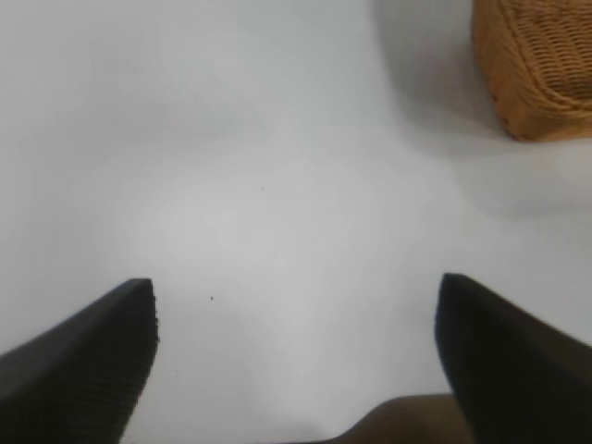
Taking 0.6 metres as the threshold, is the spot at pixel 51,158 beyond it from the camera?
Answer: No.
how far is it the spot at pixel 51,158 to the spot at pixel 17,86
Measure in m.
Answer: Approximately 0.085 metres.
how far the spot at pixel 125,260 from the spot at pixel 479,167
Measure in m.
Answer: Approximately 0.294 metres.
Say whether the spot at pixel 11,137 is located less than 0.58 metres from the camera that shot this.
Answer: Yes.
